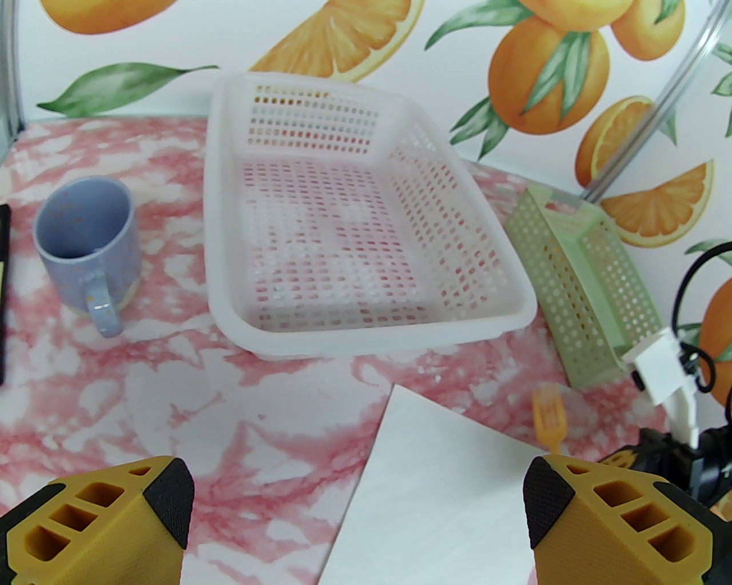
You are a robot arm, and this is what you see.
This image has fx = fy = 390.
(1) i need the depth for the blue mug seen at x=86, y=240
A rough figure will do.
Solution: 28 cm
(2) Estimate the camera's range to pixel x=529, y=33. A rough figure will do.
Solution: 45 cm
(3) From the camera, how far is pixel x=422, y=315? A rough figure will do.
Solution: 39 cm
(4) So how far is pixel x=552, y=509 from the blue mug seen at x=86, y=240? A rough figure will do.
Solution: 38 cm
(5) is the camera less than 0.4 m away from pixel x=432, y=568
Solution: yes
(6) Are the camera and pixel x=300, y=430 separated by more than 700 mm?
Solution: no
